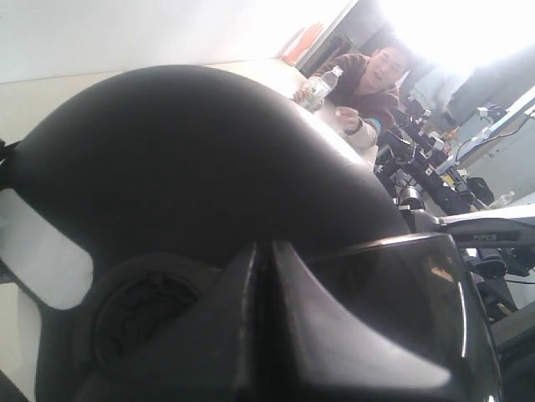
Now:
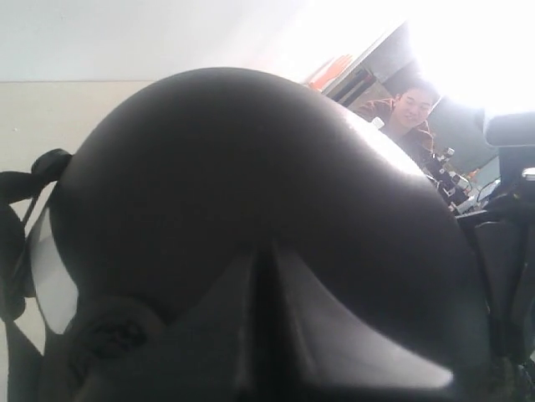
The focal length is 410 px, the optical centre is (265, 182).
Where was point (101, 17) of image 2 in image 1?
[47, 12]
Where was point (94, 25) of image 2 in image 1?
[41, 21]
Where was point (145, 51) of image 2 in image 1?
[102, 42]
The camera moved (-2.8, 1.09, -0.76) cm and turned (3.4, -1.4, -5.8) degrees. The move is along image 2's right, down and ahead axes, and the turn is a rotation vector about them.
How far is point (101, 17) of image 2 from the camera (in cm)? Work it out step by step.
Match in image 1: (47, 12)
Lens distortion: small
Without the rotation = (47, 12) rotated by (-3.4, 1.4, 5.8) degrees = (81, 22)
Shift in x = 81 - 101 = -20 px
Pixels from centre = 81 - 265 = -184 px
Depth = (focal length * move right - pixels from centre * move ahead) / shift = (410 * (-2.8) - (-184) * (-0.76)) / (-20) = (-1148 - 139.84) / (-20) = -1287.84 / (-20) = 64.4 cm
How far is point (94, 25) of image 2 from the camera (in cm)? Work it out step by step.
Match in image 1: (41, 21)
Lens distortion: small
Without the rotation = (41, 21) rotated by (-3.4, 1.4, 5.8) degrees = (74, 30)
Shift in x = 74 - 94 = -20 px
Pixels from centre = 74 - 265 = -191 px
Depth = (focal length * move right - pixels from centre * move ahead) / shift = (410 * (-2.8) - (-191) * (-0.76)) / (-20) = (-1148 - 145.16) / (-20) = -1293.16 / (-20) = 64.7 cm
